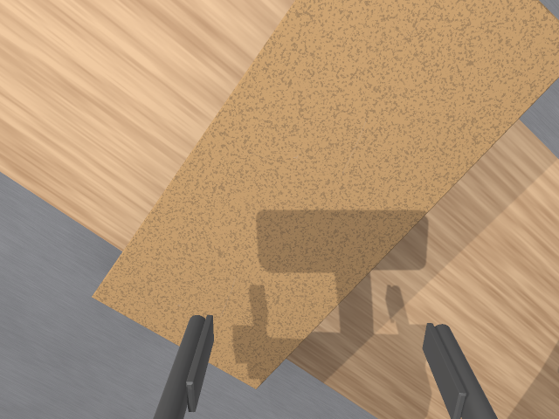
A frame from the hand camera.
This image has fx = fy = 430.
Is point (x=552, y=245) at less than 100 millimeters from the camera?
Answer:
No.
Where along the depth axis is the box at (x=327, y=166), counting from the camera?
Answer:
Around 218 millimeters.
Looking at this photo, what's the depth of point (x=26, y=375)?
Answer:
Around 311 millimeters.
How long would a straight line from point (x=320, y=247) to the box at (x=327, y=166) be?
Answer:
Around 47 millimeters.
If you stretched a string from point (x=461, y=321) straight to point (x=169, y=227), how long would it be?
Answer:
Around 201 millimeters.
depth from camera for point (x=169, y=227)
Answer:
Around 233 millimeters.
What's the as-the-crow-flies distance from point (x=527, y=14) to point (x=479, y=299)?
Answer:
Around 173 millimeters.
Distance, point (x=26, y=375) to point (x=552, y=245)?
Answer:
Around 367 millimeters.
